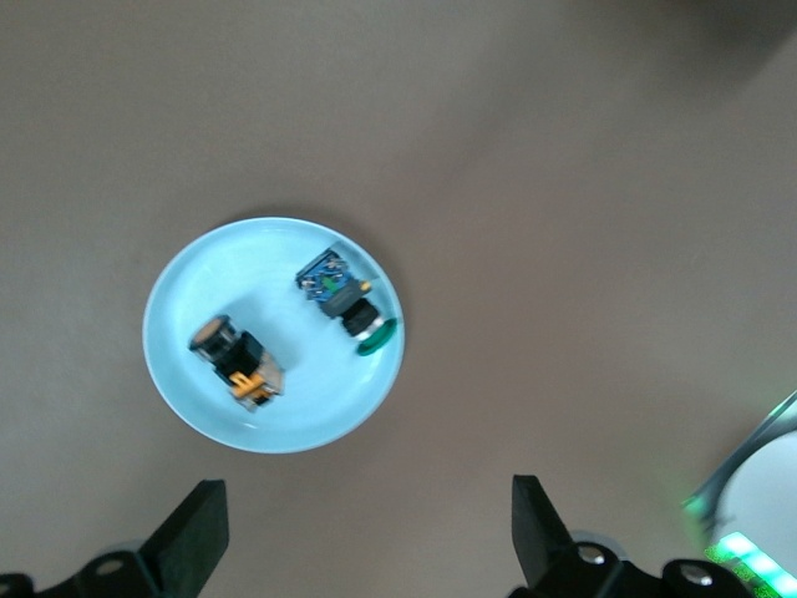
Prompt: The orange switch at pixel 235,361 left of the jaws? True or false?
Response: True

Prompt: Which horizontal direction in the frame should the gripper slide to get away from the green-capped switch at pixel 344,300?
Response: right

Prompt: Left or right: which lateral move takes the gripper away from the pale blue plate at pixel 272,333?
Response: right

Prompt: In the image, which vertical direction moves the gripper toward the green-capped switch at pixel 344,300?
Response: up

